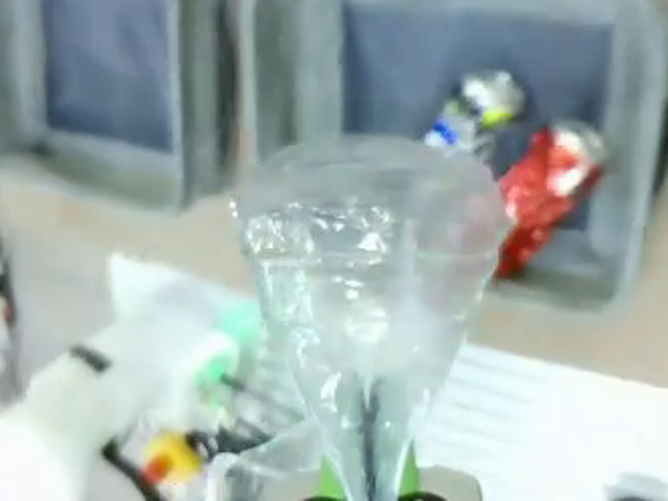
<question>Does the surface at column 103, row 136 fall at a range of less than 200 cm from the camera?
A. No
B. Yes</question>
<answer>B</answer>
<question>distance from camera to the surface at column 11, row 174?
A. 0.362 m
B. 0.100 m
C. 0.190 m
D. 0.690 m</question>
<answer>D</answer>
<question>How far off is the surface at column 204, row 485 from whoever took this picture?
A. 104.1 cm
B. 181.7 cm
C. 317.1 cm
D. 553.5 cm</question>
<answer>A</answer>
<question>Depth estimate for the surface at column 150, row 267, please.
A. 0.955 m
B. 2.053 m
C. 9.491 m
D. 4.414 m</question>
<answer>A</answer>
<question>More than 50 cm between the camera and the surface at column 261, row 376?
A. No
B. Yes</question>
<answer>B</answer>
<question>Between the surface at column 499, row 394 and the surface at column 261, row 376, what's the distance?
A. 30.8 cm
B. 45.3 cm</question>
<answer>A</answer>
